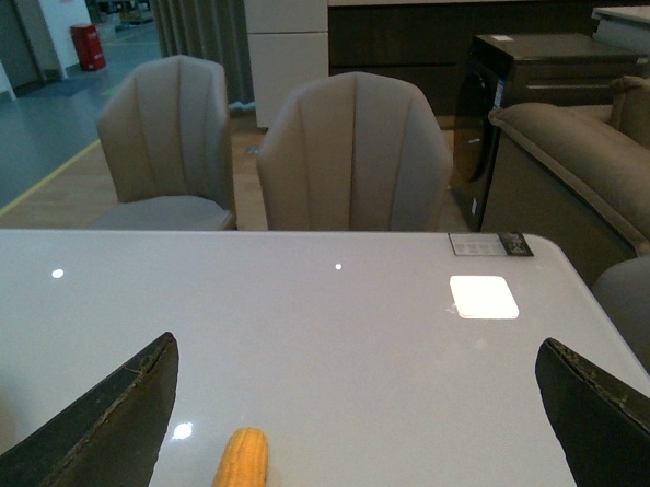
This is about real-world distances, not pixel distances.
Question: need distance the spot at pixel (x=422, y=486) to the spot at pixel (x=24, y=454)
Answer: 43.5 centimetres

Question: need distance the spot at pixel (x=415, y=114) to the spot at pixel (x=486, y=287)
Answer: 48.3 centimetres

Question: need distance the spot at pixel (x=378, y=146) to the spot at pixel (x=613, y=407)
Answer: 99.8 centimetres

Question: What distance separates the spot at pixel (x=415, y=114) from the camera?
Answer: 100.9 centimetres

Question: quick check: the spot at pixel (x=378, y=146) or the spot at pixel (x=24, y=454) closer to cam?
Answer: the spot at pixel (x=24, y=454)

